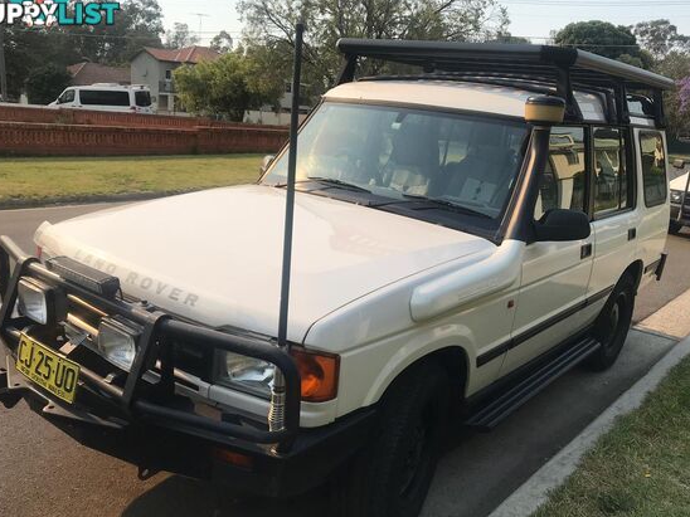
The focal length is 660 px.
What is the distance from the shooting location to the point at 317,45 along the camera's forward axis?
35017mm

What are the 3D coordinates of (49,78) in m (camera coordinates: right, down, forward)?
(-24.76, -15.11, 55.82)

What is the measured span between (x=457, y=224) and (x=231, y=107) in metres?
42.2

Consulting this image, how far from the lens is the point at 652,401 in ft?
14.1

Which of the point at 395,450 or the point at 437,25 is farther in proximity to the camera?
the point at 437,25

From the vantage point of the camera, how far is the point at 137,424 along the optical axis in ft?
7.74

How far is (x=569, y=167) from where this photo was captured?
151 inches

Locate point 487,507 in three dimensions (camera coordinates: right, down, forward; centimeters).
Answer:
(73, 127, 331)

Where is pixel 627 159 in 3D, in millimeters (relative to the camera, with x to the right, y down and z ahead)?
(2074, -730, 4736)

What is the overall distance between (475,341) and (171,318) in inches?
55.5

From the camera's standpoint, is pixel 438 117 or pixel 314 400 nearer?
pixel 314 400

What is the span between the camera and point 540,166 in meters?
3.34

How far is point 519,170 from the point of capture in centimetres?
340

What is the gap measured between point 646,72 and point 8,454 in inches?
185

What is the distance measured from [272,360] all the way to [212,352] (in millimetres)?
426

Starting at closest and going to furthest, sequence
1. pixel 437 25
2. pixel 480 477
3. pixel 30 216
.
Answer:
pixel 480 477 → pixel 30 216 → pixel 437 25

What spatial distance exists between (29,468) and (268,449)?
1.81m

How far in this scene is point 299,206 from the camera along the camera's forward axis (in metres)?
3.47

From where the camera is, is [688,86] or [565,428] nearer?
[565,428]

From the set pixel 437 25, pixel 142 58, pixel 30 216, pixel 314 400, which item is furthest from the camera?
pixel 142 58

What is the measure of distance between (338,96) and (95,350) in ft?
7.88

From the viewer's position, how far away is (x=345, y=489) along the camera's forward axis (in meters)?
2.67

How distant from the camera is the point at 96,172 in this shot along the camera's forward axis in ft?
50.1
